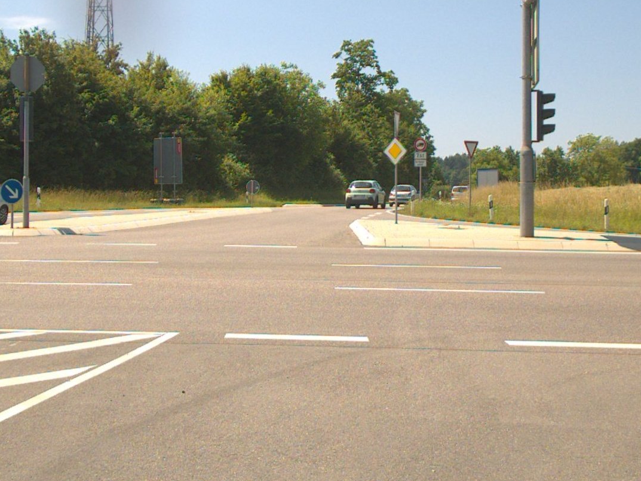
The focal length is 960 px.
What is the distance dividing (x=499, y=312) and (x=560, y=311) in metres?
0.84

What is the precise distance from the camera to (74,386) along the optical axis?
7.45 meters

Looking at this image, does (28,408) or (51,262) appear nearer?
(28,408)

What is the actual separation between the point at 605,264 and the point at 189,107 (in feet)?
181

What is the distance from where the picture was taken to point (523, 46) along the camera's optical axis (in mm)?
23147

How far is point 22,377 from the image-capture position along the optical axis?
7.74m

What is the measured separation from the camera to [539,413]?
7030 millimetres

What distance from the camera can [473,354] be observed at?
932cm

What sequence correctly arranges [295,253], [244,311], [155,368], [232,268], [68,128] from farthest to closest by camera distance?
[68,128], [295,253], [232,268], [244,311], [155,368]

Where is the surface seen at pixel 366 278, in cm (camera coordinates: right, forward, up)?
(74, 1567, -57)

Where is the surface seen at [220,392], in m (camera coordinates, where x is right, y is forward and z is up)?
(-0.76, 7.32, -1.09)

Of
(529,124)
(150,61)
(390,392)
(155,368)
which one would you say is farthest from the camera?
(150,61)

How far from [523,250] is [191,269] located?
27.2 feet

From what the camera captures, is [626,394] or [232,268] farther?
[232,268]

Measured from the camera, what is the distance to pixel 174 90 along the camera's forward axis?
237ft

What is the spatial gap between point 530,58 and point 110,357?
668 inches

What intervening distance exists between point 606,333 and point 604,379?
2626 millimetres

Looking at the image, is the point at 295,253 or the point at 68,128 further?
the point at 68,128

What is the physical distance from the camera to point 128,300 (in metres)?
12.6

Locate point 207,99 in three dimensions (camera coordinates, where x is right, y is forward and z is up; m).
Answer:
(-8.53, 72.41, 10.18)

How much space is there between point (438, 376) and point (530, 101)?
16229mm

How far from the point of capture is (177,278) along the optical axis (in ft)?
49.8

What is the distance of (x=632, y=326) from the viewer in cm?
1114
